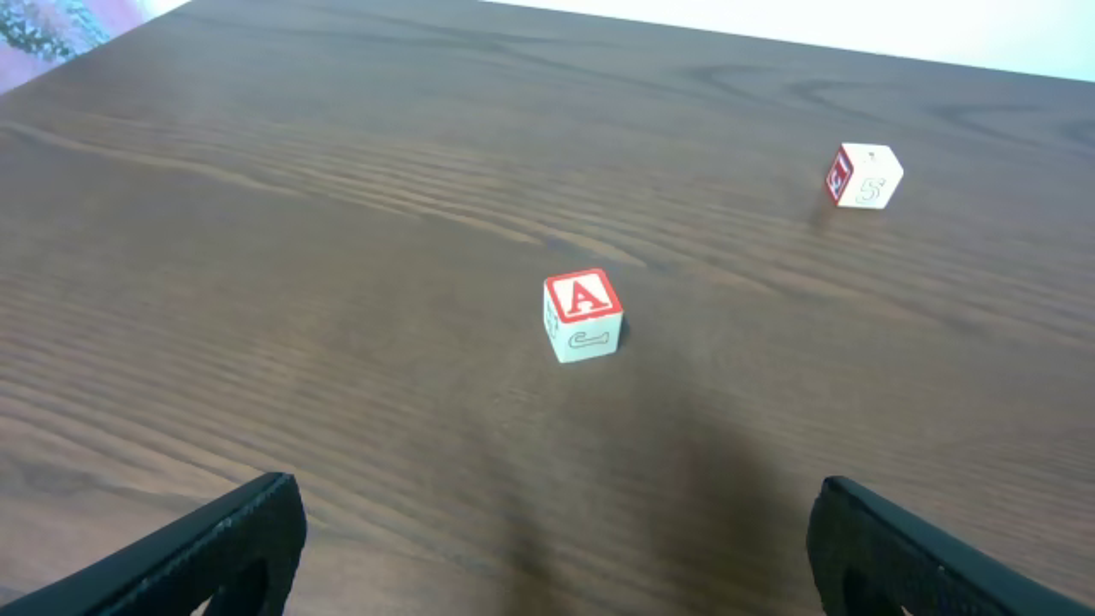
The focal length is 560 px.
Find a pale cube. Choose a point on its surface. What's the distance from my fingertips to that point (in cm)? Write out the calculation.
Where the fingertips would meet: pixel (546, 505), depth ~ 9.5 cm
Pale cube: pixel (864, 175), depth ~ 33.6 cm
Forward = object depth - fingertip depth = 33.6 - 9.5 = 24.1 cm
Right of the fingertips ~ 19.1 cm
Down from the fingertips ~ -11.5 cm
Total distance = sqrt(forward**2 + right**2 + down**2) = sqrt(24.1**2 + 19.1**2 + (-11.5)**2) = 32.8 cm
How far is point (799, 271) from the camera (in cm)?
31.5
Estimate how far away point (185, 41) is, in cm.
49.5
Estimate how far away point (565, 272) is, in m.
0.309
